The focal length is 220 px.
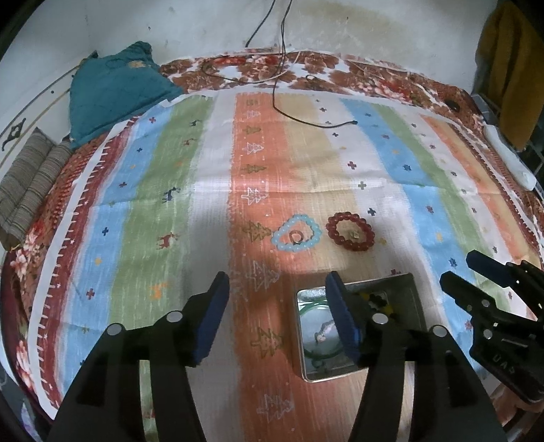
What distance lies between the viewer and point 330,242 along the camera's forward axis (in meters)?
0.301

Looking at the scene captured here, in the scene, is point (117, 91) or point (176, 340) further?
point (117, 91)

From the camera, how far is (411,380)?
17.4 centimetres

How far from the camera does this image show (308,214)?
328 millimetres

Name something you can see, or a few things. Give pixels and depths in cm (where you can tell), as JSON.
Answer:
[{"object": "green bangle", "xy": [317, 334]}, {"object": "metal tin", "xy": [330, 366], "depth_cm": 20.2}, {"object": "striped cloth", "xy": [308, 161], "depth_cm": 39.5}]

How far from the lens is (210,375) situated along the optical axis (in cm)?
18.6

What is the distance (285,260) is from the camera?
0.920 ft

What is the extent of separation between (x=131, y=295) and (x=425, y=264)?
441 millimetres

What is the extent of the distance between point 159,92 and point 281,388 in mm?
793

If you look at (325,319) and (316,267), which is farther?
(316,267)

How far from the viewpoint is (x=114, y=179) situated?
1.194ft

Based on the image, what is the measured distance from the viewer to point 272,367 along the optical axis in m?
0.200

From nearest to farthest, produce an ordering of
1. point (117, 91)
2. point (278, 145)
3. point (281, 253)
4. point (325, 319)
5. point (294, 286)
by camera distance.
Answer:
point (325, 319) → point (294, 286) → point (281, 253) → point (278, 145) → point (117, 91)

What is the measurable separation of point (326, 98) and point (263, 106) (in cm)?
20.9

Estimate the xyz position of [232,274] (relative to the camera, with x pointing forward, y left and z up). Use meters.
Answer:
(0.261, 0.050, -0.067)

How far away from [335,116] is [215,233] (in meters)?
0.437

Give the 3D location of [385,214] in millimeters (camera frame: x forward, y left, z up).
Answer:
(331, -193, 12)

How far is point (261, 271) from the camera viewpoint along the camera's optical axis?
0.871 feet
